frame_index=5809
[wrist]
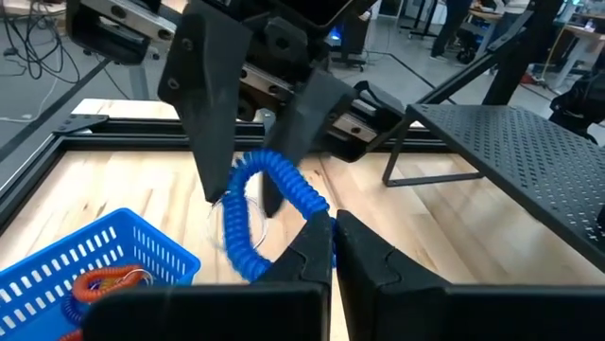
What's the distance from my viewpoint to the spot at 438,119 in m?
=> 0.388 m
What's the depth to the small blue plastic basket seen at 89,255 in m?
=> 0.283 m
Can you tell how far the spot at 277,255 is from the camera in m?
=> 0.351 m
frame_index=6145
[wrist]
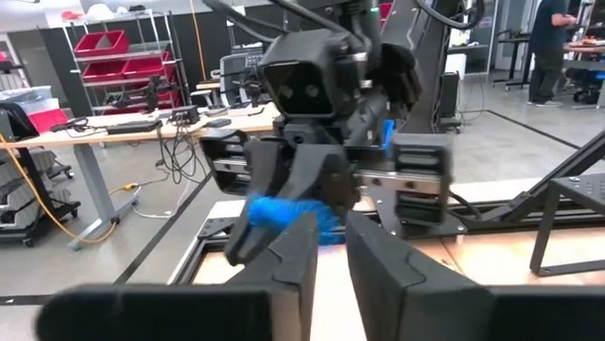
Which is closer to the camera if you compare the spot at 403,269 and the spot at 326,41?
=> the spot at 403,269
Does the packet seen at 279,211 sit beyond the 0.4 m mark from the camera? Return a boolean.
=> false
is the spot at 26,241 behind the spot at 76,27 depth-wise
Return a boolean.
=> false
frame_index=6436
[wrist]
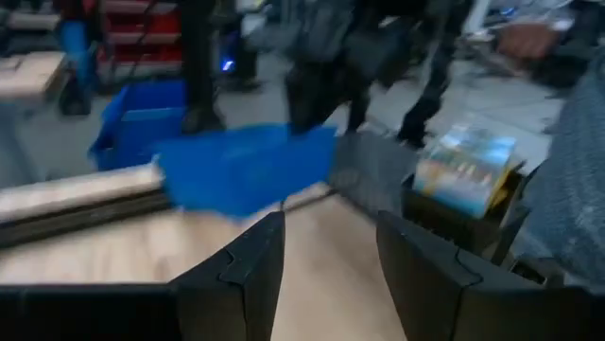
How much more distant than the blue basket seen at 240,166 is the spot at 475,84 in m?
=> 4.306 m
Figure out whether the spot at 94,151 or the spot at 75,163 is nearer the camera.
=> the spot at 94,151
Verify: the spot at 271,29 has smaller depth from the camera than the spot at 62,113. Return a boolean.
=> true
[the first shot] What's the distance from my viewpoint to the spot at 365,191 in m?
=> 0.475 m
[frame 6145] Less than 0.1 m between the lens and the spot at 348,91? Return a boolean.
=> false
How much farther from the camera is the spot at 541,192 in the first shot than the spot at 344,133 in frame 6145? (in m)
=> 0.081 m
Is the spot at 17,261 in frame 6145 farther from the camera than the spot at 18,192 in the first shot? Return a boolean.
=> true
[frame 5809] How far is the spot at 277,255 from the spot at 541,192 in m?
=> 0.271 m
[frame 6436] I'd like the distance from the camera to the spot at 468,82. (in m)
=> 4.550 m
